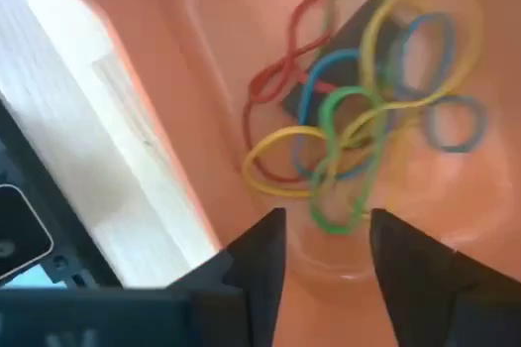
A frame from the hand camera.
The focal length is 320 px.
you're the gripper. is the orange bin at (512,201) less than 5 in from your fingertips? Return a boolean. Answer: true
